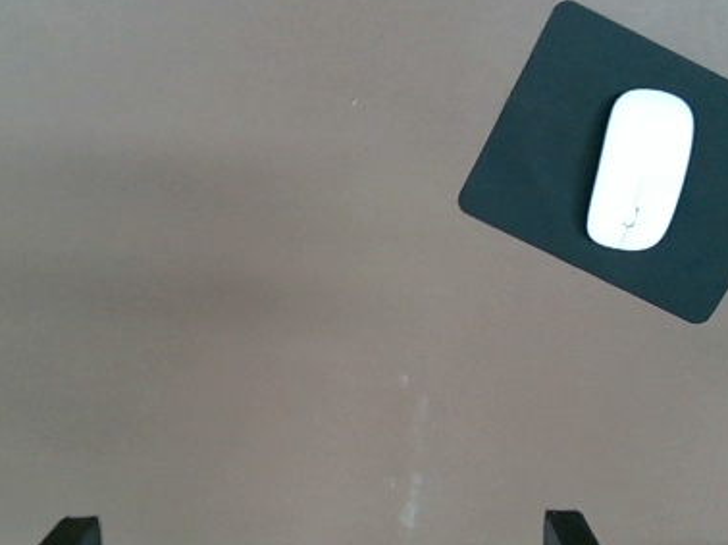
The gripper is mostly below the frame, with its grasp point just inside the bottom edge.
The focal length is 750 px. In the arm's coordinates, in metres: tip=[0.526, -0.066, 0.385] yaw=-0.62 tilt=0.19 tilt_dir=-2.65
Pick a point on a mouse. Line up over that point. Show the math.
Mouse: pixel (648, 139)
Going straight down, the gripper lands at: (405, 190)
Error right in the picture ~ 0.168 m
Error up in the picture ~ 0.038 m
Picture right, in the arm's axes = (cos(yaw), sin(yaw)) = (cos(-0.62), sin(-0.62)) = (0.814, -0.581)
Picture up, in the arm's axes = (-sin(yaw), cos(yaw)) = (0.581, 0.814)
Move = error right * picture right + error up * picture up = 0.168 * (0.814, -0.581) + 0.038 * (0.581, 0.814) = (0.159, -0.067) m
New position = tip + move = (0.526, -0.066) + (0.159, -0.067) = (0.685, -0.133) m
Length of the move = sqrt(0.159**2 + (-0.067)**2) = 0.173 m
Lined up already (within 0.02 m)? 0.173 >= 0.02, so no
